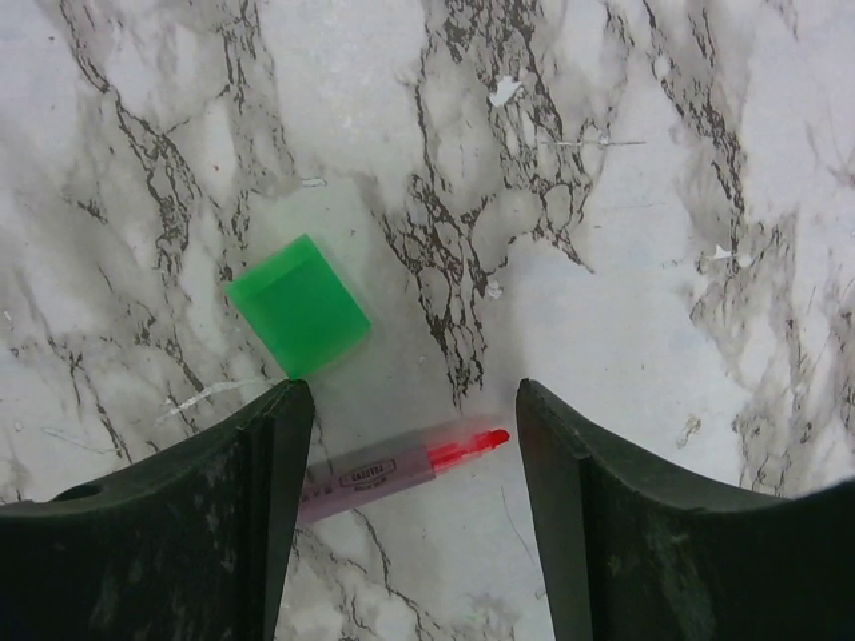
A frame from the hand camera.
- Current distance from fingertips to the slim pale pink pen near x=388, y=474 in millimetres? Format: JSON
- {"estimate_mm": 27}
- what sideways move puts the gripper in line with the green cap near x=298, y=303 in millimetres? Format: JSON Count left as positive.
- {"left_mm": 28}
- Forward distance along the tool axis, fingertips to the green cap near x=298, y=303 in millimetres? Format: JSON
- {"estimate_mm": 10}
